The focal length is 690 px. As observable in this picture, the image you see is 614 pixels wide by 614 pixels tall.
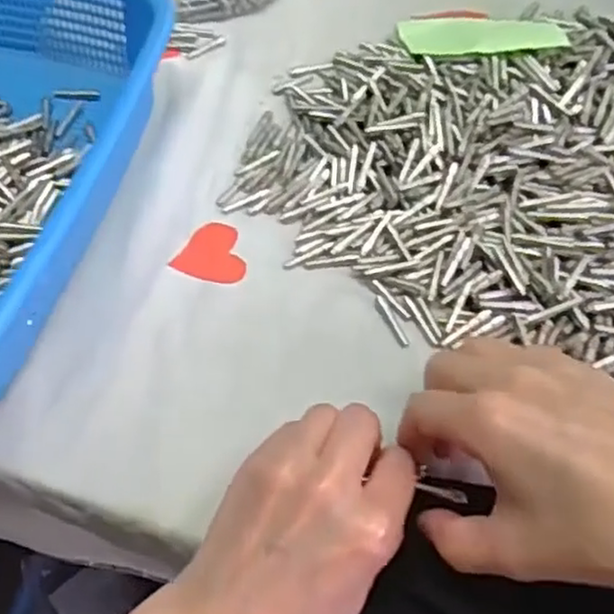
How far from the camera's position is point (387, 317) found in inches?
13.98

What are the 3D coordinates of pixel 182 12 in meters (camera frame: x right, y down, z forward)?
(-0.086, -0.202, 0.458)

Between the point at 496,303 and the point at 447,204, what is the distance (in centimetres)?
6.4

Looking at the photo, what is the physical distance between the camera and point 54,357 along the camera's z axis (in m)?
0.327

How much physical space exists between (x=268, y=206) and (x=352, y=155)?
2.21 inches

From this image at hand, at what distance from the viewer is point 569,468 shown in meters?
0.234

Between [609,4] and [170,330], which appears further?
[609,4]

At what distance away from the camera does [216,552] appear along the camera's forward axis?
0.247 m

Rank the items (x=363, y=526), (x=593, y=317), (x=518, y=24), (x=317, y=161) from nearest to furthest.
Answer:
(x=363, y=526) < (x=593, y=317) < (x=317, y=161) < (x=518, y=24)

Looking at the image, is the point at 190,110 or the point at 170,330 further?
the point at 190,110

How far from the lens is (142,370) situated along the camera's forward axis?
332 millimetres

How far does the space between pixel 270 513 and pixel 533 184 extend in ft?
0.814

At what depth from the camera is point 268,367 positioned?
337mm

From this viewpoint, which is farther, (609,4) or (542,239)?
(609,4)

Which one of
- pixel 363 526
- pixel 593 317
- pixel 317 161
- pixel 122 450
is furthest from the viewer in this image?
pixel 317 161

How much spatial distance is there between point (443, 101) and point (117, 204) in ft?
0.644

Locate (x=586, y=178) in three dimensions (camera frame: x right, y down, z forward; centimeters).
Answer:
(15.1, -7.1, 39.5)

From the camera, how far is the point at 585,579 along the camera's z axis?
23.7cm

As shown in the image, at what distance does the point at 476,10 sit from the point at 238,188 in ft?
0.700

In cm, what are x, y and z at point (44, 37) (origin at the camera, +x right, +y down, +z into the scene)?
(-17.1, -17.6, 42.7)

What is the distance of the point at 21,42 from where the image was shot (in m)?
0.429

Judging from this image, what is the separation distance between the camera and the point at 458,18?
45.8cm

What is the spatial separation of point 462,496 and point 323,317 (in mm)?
107
